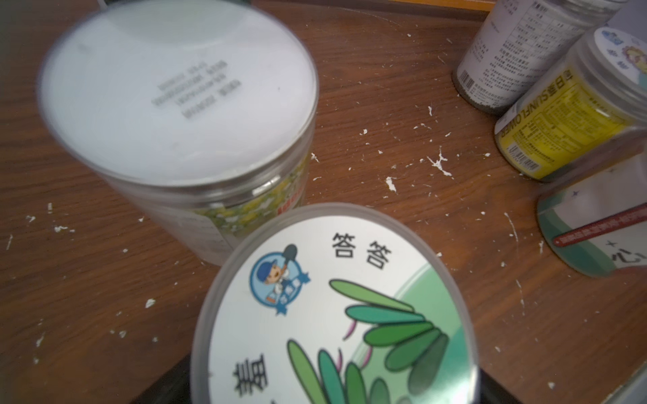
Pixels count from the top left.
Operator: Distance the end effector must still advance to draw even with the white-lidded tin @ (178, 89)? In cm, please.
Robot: roughly 1.3 centimeters
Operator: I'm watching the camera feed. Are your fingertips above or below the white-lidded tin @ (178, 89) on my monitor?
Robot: below
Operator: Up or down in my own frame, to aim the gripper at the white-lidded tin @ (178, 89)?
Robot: up
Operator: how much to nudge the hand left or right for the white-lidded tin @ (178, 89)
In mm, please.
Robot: left: 42 millimeters
